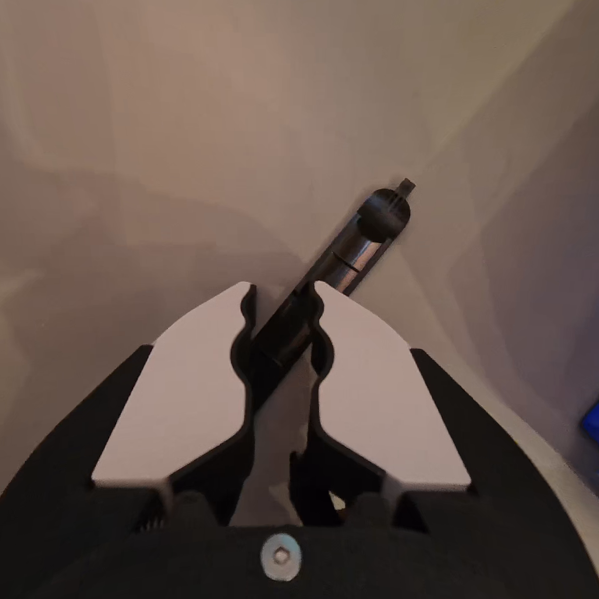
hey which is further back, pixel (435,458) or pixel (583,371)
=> pixel (583,371)
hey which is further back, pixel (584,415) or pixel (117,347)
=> pixel (584,415)
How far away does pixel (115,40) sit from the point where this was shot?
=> roughly 142 mm
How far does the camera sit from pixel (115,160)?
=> roughly 141 mm
